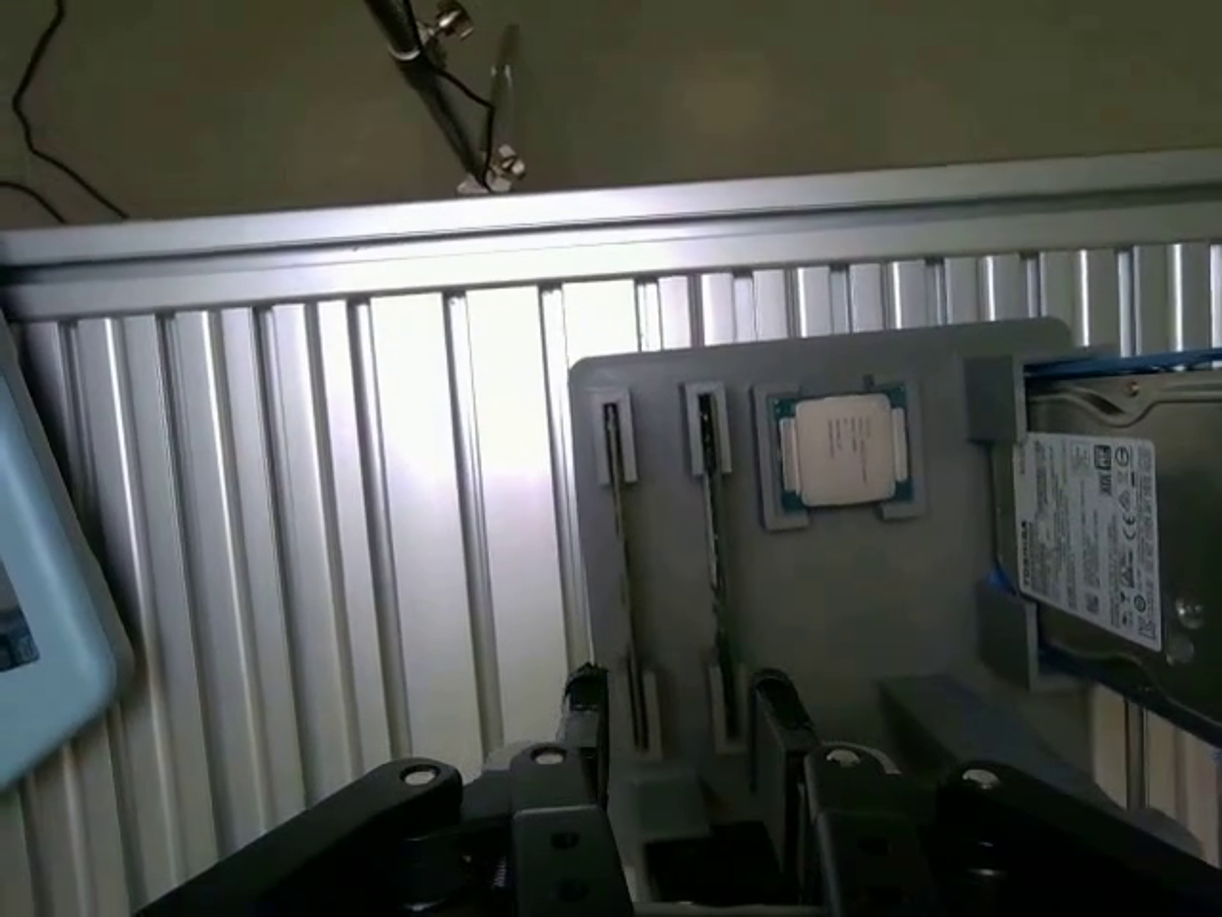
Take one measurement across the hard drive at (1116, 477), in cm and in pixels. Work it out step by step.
True size: about 10.4 cm
Opposite edges: (1116, 362), (1116, 688)
Size in the image = 688 - 362 = 326 px
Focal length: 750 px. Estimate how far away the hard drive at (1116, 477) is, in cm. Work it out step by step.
Depth = focal length * true size / size in the image = 750 * 10.4 / 326 = 23.9 cm
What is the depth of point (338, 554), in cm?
31.6
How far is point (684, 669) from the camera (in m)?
0.309
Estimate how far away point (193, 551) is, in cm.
31.5
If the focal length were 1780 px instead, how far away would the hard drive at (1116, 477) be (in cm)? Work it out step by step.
Depth = focal length * true size / size in the image = 1780 * 10.4 / 326 = 56.8 cm
